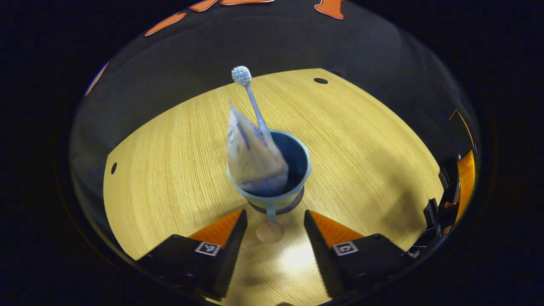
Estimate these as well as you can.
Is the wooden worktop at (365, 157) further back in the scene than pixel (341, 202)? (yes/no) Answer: yes
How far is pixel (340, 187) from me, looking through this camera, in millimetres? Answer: It's roughly 213 mm from the lens.
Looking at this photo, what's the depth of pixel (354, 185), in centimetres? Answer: The camera is 21.2 cm from pixel (354, 185).
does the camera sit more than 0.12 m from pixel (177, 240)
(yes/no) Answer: no
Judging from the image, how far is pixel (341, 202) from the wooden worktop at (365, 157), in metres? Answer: Just about 0.127 m.
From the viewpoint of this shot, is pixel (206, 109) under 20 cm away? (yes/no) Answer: no
